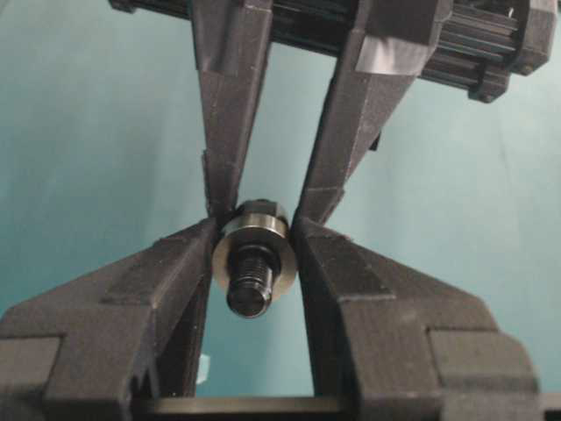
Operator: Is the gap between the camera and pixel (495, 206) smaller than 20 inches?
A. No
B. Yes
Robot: B
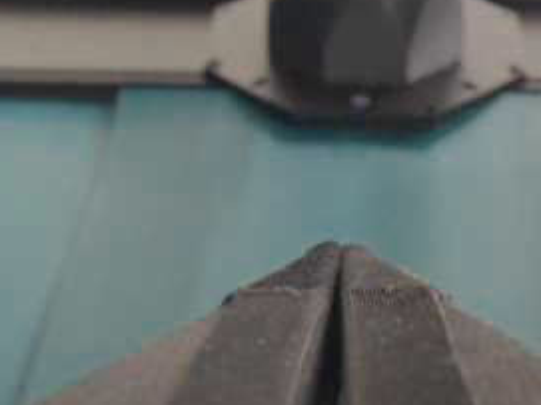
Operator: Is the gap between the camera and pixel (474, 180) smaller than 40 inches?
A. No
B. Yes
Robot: B
